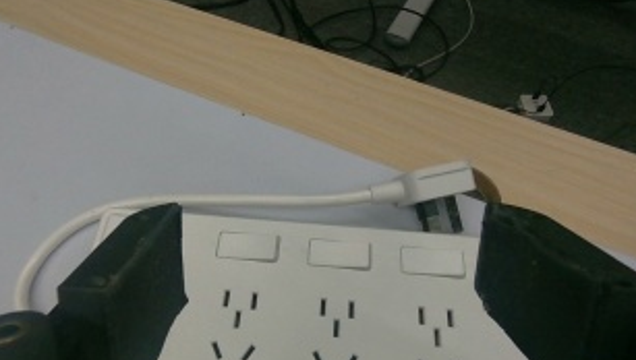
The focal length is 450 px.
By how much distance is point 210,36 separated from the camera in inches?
14.36

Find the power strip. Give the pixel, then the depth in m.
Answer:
(338, 319), 0.197 m

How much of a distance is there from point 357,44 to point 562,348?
131.6 cm

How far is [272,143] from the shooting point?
28.3cm

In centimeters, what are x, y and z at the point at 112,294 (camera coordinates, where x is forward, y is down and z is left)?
(6.5, 1.7, 3.1)

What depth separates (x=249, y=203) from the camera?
23.7 cm

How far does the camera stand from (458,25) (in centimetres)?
137.9

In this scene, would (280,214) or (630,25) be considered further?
(630,25)

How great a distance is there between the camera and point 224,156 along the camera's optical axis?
275 mm

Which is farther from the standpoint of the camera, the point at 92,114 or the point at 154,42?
the point at 154,42

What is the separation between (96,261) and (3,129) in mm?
267

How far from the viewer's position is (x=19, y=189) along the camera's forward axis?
9.98 inches

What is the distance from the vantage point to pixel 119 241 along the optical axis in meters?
0.08

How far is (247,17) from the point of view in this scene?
1363 millimetres

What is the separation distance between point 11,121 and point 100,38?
0.357 feet

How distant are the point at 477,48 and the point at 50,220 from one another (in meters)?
1.30

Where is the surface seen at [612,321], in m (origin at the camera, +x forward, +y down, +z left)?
(0.069, 0.021, -0.044)

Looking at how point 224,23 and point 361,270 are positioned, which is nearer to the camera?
point 361,270
